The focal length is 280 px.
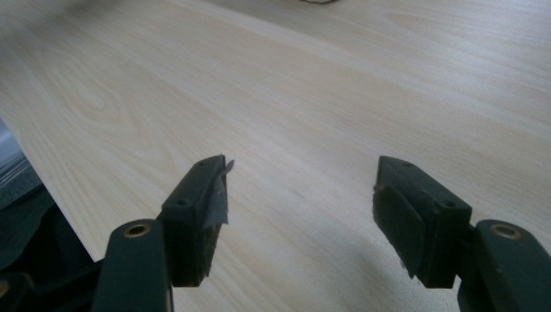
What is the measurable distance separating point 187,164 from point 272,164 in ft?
0.177

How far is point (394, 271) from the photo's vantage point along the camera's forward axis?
12.2 centimetres

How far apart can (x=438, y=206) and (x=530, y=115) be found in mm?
132

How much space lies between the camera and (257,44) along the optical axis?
22.8cm

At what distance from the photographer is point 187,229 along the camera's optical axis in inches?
2.67

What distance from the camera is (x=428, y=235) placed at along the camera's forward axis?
0.070 m

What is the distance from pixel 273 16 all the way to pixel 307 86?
0.095 m

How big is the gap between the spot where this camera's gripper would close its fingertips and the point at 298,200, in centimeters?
4.0

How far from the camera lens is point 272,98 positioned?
0.632 ft

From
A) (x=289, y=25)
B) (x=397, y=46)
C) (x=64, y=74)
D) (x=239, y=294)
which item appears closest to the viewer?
(x=239, y=294)

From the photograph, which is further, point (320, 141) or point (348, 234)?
point (320, 141)

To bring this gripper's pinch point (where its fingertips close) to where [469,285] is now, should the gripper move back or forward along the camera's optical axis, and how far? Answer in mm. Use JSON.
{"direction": "back", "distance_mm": 48}

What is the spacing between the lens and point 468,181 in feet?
0.450

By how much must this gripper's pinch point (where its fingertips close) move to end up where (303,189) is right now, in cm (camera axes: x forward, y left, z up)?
(4.0, -0.6, -1.1)

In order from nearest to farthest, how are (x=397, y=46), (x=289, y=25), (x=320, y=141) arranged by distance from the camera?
1. (x=320, y=141)
2. (x=397, y=46)
3. (x=289, y=25)

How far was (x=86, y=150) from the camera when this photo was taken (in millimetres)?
199

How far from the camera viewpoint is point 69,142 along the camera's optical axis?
0.208m

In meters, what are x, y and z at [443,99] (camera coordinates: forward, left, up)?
(0.166, -0.100, 0.033)

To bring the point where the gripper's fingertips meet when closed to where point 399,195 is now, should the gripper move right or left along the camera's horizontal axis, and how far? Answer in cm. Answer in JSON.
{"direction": "right", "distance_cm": 2.7}

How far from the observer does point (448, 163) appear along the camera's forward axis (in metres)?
0.144

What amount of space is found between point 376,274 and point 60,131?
24.0 centimetres

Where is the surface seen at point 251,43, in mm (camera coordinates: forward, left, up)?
(230, 19, 92)

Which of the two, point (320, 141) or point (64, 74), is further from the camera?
point (64, 74)

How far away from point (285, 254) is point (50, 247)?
24.8cm

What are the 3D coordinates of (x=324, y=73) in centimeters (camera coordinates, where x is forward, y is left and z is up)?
(19.6, -3.4, 5.7)

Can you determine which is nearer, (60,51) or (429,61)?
(429,61)

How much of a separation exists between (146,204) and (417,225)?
146 mm
